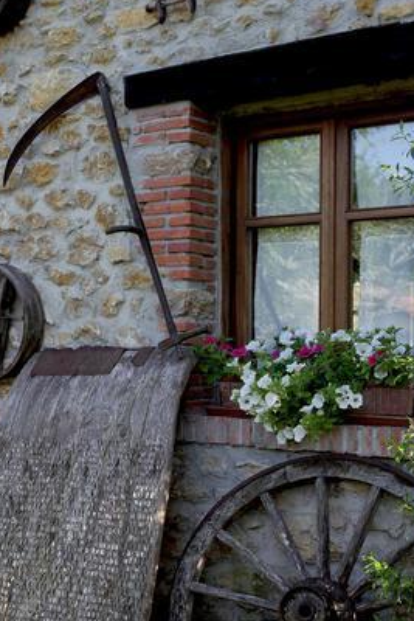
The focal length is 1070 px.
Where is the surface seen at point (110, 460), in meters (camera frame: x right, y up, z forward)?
(-0.38, -0.59, 4.22)

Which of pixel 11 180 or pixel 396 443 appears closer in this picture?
pixel 396 443

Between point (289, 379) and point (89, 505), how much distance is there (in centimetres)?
95

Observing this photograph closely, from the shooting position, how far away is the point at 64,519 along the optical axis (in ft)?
13.8

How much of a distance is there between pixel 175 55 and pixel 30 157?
0.95m

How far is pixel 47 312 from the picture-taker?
4.95 meters

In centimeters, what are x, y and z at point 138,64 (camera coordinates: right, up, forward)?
(-30, 109, 468)

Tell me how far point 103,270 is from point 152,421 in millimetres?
882

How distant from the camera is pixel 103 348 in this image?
15.2 feet

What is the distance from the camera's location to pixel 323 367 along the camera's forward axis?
13.0 ft

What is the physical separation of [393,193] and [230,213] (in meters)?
0.75

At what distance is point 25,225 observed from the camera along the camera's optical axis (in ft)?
16.6

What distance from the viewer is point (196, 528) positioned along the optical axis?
4141 mm

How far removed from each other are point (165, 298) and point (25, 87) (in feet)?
4.65

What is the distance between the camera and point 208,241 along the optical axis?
4.59m

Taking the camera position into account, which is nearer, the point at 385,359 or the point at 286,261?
the point at 385,359

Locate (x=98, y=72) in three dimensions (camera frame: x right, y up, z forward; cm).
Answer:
(-49, 108, 479)

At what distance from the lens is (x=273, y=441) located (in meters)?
4.09

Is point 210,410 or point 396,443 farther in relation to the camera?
point 210,410

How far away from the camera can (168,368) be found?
14.1 feet

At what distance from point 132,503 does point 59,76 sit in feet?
6.85
